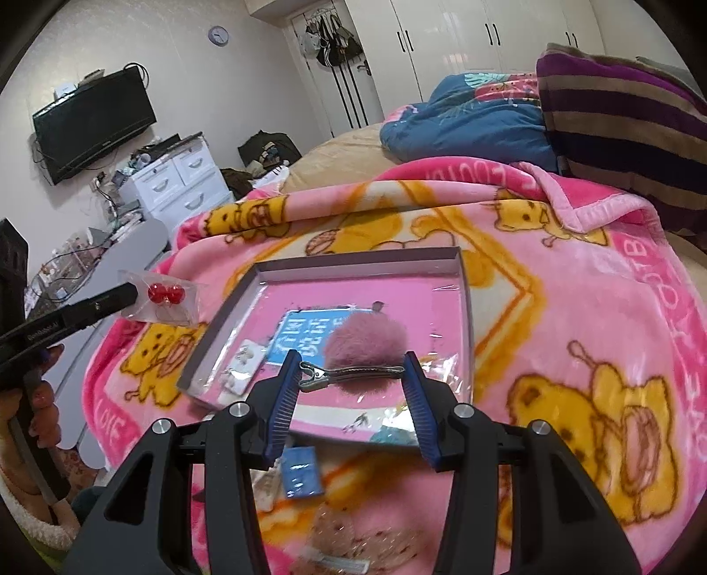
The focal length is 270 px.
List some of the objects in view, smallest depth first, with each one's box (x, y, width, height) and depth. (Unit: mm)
1. small blue packet: [281, 447, 43, 51]; 175 mm
2. small blue packet: [266, 307, 88, 58]; 312 mm
3. blue quilt: [380, 73, 178, 99]; 397 mm
4. white drawer cabinet: [120, 138, 113, 96]; 1218 mm

